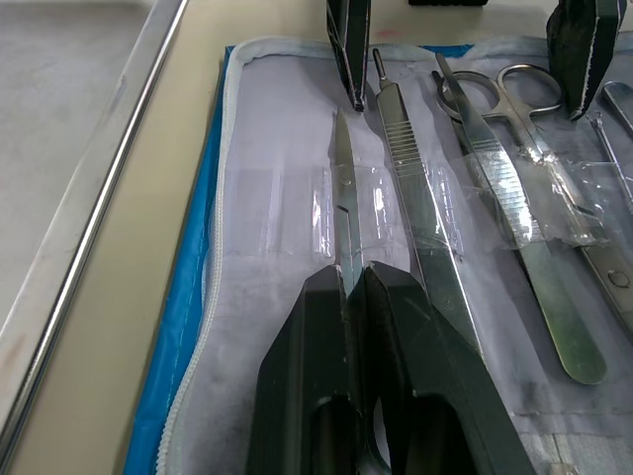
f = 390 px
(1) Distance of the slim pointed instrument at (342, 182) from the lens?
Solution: 11.9 centimetres.
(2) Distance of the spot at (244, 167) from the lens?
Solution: 12.2 centimetres.
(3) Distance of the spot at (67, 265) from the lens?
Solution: 10.2 centimetres.
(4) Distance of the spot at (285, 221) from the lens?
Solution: 11.1 centimetres.
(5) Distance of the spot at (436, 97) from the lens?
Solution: 14.3 centimetres.
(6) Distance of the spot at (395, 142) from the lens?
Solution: 12.8 centimetres.
